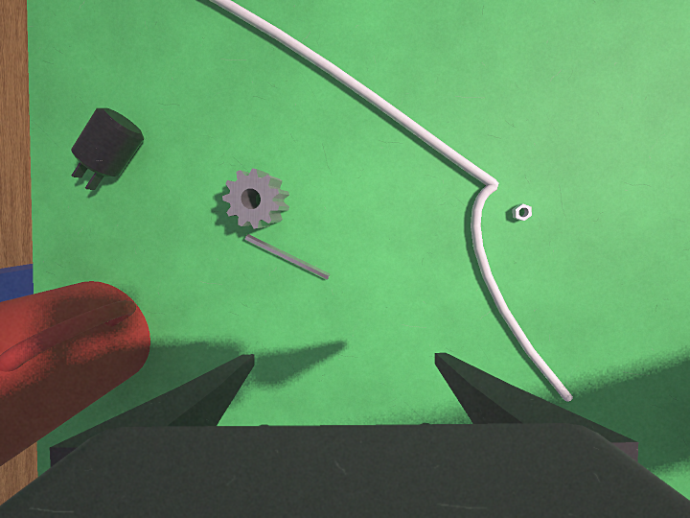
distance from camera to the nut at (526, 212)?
18.7 cm
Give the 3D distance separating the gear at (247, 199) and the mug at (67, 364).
14.8 cm
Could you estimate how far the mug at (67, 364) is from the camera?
17.1 cm
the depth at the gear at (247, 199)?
19.3 cm
